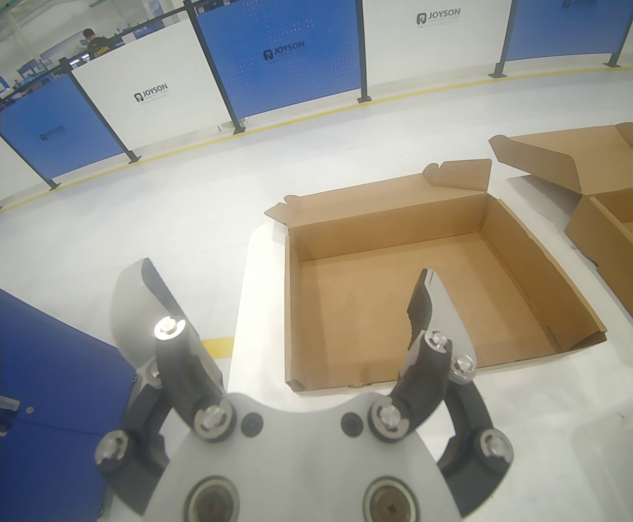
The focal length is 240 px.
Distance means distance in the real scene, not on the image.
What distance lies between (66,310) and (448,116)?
11.558 feet

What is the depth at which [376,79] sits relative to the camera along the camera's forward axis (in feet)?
8.441

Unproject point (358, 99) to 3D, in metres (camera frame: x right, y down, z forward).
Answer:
(0.596, -1.904, 2.719)

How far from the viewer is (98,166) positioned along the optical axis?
10.907 feet

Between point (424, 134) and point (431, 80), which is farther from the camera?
point (431, 80)

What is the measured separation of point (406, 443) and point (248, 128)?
3480 millimetres

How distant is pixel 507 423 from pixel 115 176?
13.491 feet

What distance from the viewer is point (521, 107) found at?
1.983 meters

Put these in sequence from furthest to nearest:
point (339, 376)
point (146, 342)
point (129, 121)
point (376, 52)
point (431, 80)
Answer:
1. point (129, 121)
2. point (431, 80)
3. point (376, 52)
4. point (339, 376)
5. point (146, 342)

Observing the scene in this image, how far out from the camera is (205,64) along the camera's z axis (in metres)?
2.430

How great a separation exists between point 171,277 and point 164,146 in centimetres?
258.9

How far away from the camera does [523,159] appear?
1.345 ft

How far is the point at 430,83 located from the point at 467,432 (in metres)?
3.564

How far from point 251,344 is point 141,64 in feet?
11.465

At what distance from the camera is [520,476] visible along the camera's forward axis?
198mm

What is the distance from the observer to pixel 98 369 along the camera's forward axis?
3.130 ft

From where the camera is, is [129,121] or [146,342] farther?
[129,121]

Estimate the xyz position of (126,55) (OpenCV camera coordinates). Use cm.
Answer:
(-193.0, -219.4, 229.7)

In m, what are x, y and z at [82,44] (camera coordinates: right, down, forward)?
(-2.514, -2.421, 2.290)

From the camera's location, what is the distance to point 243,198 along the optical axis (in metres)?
1.997

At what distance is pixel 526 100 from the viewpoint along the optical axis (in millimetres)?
2051

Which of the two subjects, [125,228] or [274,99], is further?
[274,99]

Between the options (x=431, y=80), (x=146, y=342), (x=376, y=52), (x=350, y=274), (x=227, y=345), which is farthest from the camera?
(x=431, y=80)
